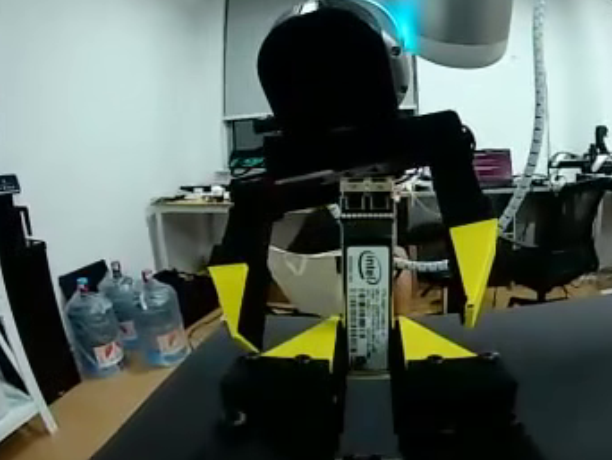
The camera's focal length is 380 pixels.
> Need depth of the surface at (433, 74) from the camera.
Roughly 2.66m from the viewpoint.
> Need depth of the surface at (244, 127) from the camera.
Roughly 3.36m from the viewpoint.
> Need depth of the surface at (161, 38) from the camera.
Roughly 2.52m from the viewpoint.
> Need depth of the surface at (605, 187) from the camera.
Roughly 1.49m from the viewpoint.
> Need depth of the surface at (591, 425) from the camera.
Roughly 0.25m from the viewpoint.
